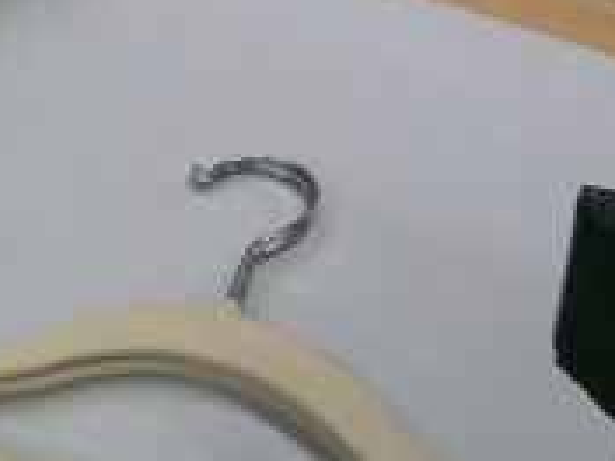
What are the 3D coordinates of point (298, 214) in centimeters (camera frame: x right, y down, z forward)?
(-0.4, -0.6, 29.2)

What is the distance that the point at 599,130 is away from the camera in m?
0.329

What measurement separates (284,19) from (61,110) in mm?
124

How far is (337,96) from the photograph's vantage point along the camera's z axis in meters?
0.340

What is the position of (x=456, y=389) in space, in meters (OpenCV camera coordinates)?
(0.044, 0.048, 0.245)

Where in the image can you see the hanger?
(190, 368)

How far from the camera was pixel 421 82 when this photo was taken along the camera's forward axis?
0.349 meters

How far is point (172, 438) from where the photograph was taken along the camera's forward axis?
0.747 ft

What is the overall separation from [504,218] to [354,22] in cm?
14.0

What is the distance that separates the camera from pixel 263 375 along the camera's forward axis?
23.4cm

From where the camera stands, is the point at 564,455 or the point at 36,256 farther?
the point at 36,256

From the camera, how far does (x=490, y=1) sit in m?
0.430

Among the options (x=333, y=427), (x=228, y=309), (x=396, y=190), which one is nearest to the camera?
(x=333, y=427)

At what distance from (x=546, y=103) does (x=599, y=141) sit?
0.029 meters

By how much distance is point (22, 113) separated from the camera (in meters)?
0.327

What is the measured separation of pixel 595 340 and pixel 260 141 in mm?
232

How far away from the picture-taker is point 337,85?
0.345 meters

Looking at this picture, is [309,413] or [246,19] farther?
[246,19]
